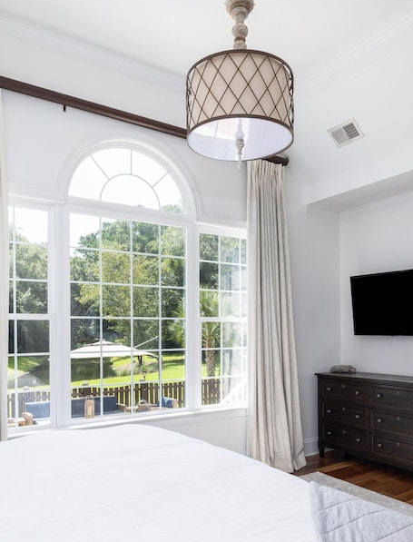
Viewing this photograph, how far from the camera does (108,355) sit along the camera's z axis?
12.0 ft

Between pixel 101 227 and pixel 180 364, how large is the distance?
128 centimetres

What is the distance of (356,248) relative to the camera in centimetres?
495

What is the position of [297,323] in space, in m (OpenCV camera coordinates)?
(0.87, 0.51, 4.66)

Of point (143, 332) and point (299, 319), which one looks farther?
point (299, 319)

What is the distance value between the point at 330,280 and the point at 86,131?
109 inches

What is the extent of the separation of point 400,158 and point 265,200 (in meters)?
1.17

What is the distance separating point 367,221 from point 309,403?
6.18 feet

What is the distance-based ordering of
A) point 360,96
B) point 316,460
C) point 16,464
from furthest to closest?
point 316,460
point 360,96
point 16,464

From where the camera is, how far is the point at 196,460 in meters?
1.82

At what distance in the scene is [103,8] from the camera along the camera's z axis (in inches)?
125

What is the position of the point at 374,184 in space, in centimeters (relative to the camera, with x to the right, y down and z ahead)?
(143, -73, 417)

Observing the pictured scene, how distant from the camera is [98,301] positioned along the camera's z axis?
3.65 metres

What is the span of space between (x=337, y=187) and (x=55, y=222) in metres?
2.49

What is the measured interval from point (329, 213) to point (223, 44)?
84.4 inches

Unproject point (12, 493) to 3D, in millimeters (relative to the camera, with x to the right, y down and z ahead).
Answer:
(-603, 692, 1516)

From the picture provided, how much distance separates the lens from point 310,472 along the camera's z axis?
407cm

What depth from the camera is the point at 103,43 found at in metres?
3.55

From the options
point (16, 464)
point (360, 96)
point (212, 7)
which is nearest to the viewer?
point (16, 464)

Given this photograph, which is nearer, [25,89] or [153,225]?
[25,89]

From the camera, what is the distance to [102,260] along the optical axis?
369cm

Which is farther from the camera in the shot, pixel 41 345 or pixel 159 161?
pixel 159 161

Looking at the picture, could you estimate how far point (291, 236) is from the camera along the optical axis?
470 cm
